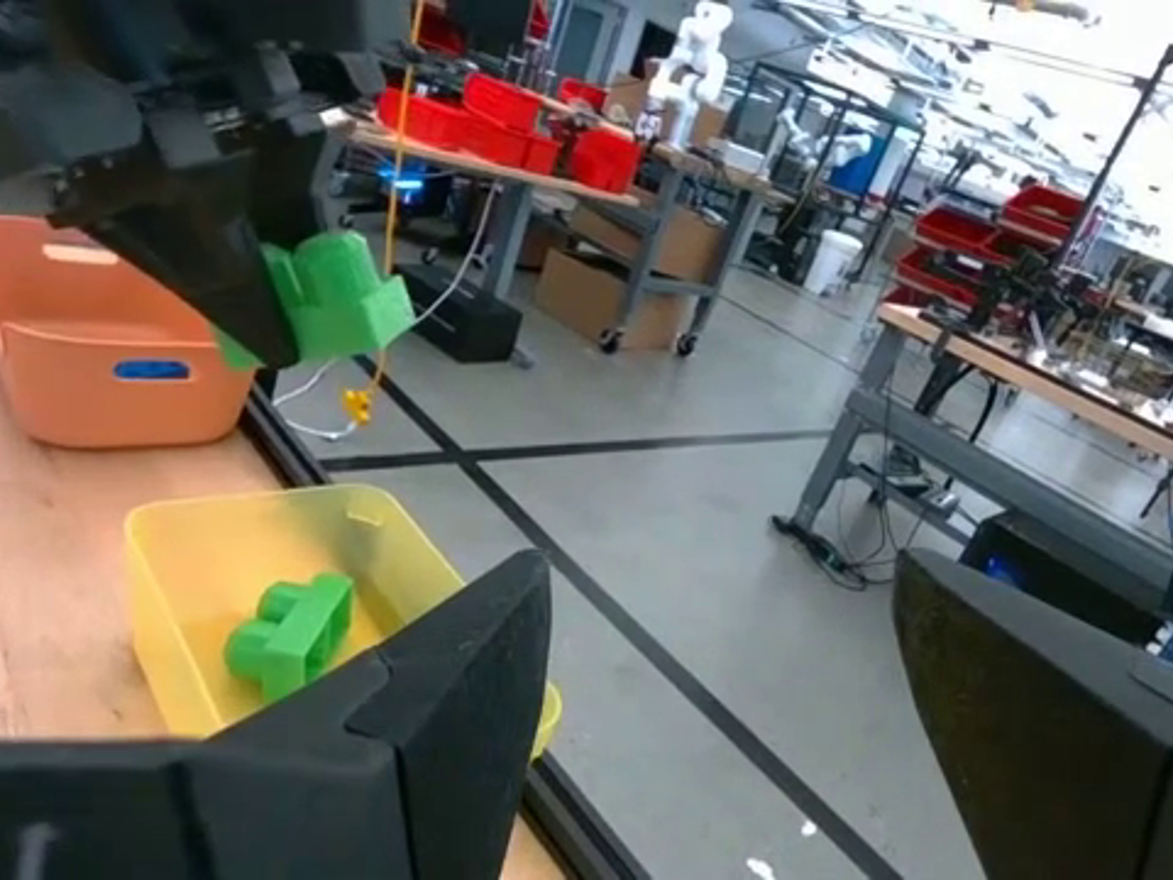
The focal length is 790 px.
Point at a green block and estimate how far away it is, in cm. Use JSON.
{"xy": [279, 651], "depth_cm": 34.2}
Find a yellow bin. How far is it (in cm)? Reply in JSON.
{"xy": [213, 548], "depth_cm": 37.3}
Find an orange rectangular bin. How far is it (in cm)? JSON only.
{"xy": [116, 377], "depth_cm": 44.8}
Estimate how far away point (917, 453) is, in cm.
238.0
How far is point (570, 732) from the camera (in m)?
1.55
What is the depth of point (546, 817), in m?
0.34
